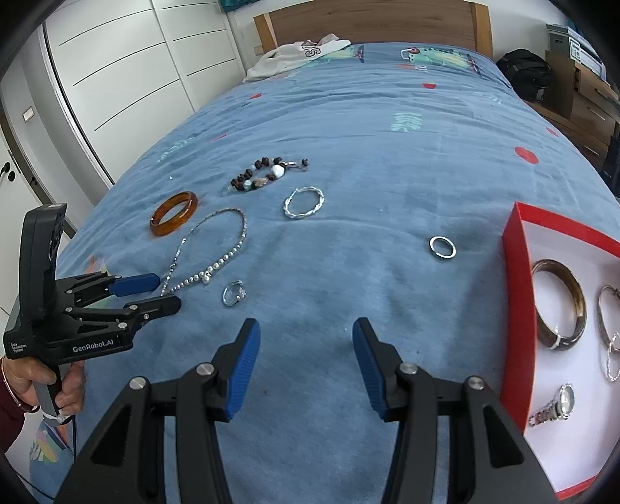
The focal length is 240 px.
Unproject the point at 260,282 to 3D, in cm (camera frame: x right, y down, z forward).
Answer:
(-3.4, 1.6, 17.2)

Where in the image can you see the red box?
[515,271]

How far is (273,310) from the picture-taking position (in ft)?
0.511

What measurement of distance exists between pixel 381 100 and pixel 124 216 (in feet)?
1.749

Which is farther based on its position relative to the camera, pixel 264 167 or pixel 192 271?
pixel 264 167

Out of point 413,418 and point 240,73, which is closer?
point 413,418

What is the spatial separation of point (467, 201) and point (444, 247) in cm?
6.7

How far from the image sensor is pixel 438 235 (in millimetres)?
161

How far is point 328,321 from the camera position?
141 mm

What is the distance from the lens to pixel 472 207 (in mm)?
171

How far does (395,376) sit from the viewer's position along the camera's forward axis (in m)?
0.072

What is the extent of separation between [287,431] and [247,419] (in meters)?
0.026

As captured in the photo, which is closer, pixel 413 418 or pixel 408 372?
pixel 413 418

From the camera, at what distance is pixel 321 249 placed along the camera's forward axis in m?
0.176

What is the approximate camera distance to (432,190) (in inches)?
7.56

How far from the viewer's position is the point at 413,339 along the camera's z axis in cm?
12.1

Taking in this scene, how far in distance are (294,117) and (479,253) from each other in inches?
15.10

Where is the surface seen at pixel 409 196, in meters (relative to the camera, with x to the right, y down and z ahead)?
(0.092, -0.058, 0.193)
